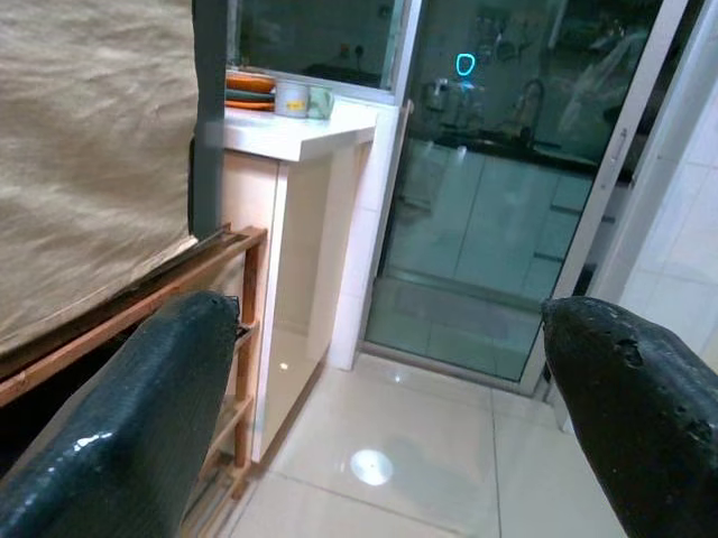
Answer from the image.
the point at (x=675, y=213) distance from viewpoint	1037 millimetres
Distance (the point at (x=310, y=337), the point at (x=176, y=350))	1067 millimetres
the point at (x=310, y=337) depth from viewpoint	1121 millimetres
extra camera distance the point at (x=324, y=214) compared to the point at (x=176, y=350)	921 millimetres
depth at the point at (x=695, y=455)	61 millimetres
